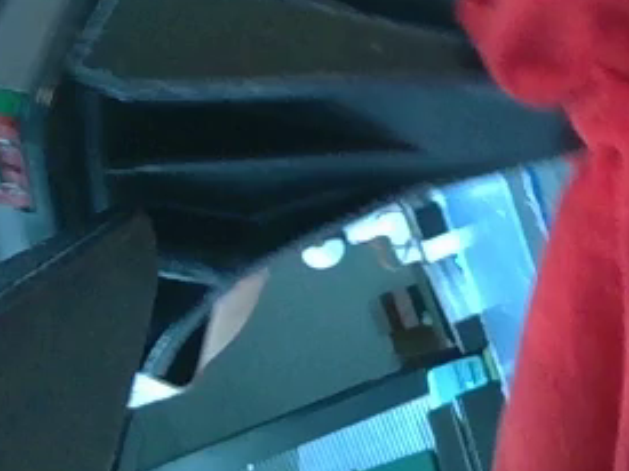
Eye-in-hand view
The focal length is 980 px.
Q: Determine whether the spot at (174, 248) is positioned farther from the camera than the spot at (479, 156). (yes/no)
A: yes
Q: Given 100mm, is the spot at (495, 131) nearer the camera than that? (yes/no)
A: no
Q: dist the spot at (131, 133) to the spot at (174, 248)? Report lengths in mm. A rough figure will do.
A: 31
Q: depth of the spot at (30, 234)
Report lengths in mm. A rough figure will do.
A: 148
Q: Calculate the distance from the spot at (371, 3) to the spot at (426, 129). Report lengths in mm. A rough figure will do.
A: 21
Q: depth from camera for the spot at (426, 129)
Report lengths in mm. A rough figure will do.
A: 149
Q: I want to know how far the spot at (131, 133) is from the camera. Report lengths in mm. A rough figure will do.
A: 154
Q: What distance separates the spot at (371, 3) from the camera? Report lengths in mm. A rough figure will do.
A: 149
